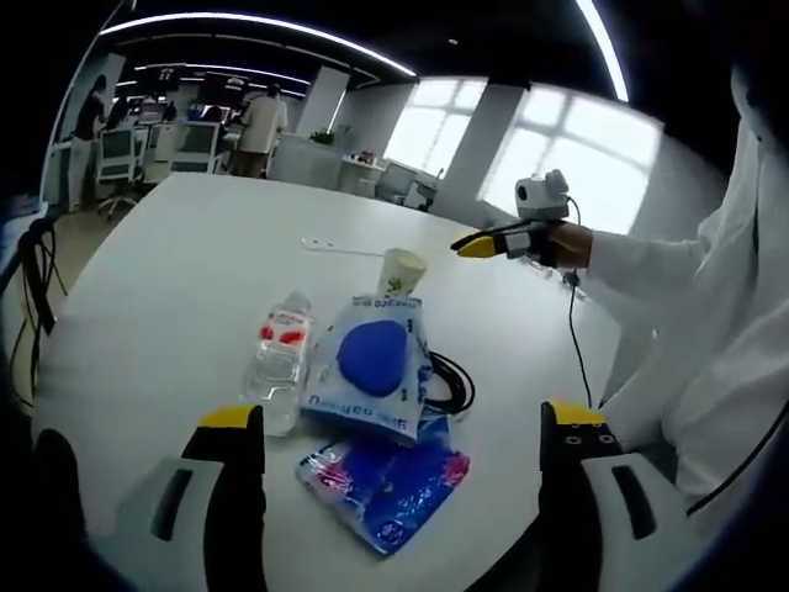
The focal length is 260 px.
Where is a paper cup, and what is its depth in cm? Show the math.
Pixel: (401, 271)
Edge pixels: (381, 270), (420, 278)
Apparent span = √((420 − 381)² + (278 − 270)²) = 40 px
Real span ≈ 6.5 cm
Distance from the camera = focal length × real span ÷ apparent span = 260 × 6.5 ÷ 40 = 42.2 cm
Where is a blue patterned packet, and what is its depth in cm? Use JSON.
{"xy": [385, 479], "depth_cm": 16.4}
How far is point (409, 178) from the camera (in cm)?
306.9
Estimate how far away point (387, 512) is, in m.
0.15
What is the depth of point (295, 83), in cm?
409.6
